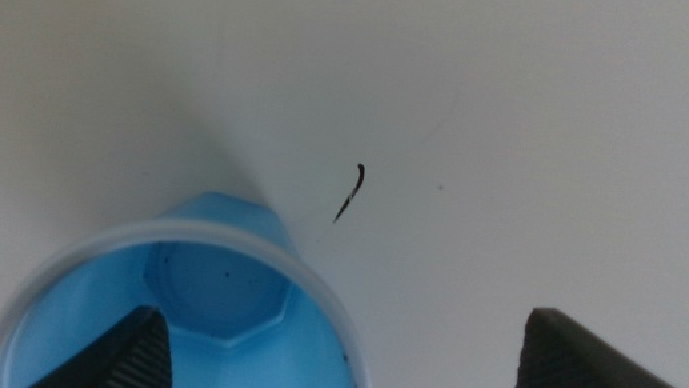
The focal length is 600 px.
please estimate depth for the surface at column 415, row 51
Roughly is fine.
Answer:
approximately 18 cm
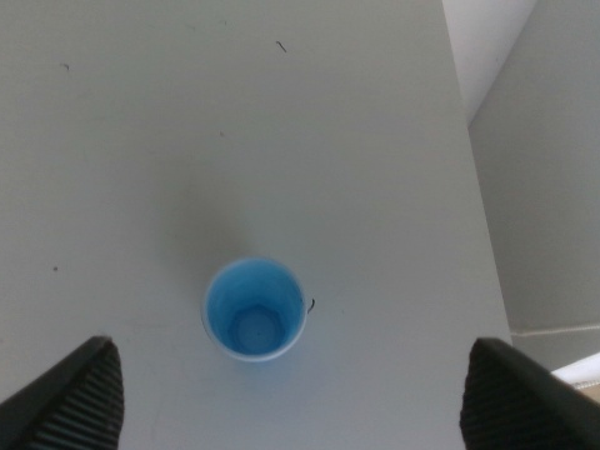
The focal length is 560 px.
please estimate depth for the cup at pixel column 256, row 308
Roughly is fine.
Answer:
approximately 45 cm
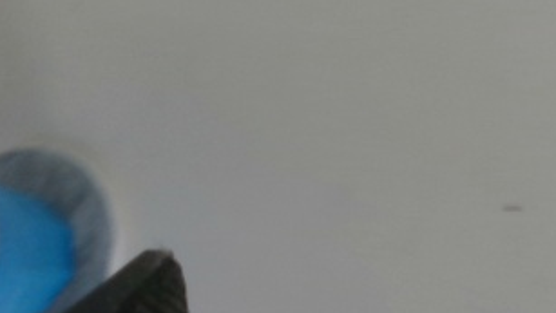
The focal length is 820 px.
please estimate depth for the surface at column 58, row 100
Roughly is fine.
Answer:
approximately 41 cm
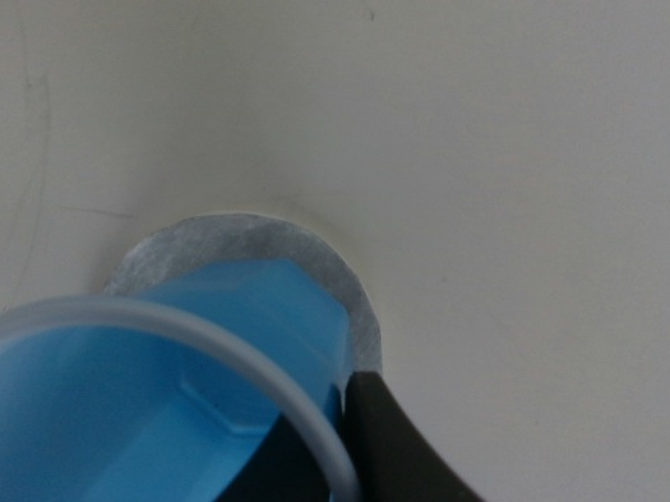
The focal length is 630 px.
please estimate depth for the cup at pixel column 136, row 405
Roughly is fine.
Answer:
approximately 16 cm
